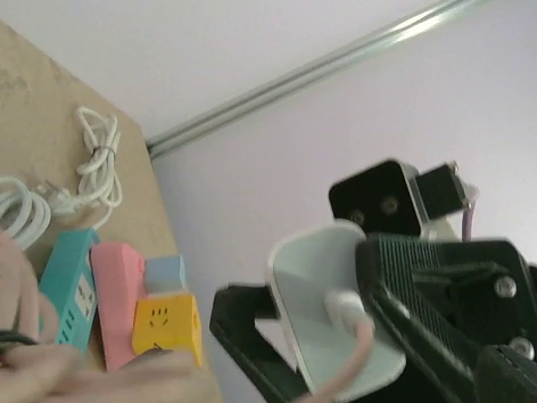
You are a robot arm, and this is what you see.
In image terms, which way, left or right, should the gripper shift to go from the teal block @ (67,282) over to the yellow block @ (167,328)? right
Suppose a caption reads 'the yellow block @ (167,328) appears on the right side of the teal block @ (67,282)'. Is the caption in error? no
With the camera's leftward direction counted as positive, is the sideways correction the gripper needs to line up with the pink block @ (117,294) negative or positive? positive
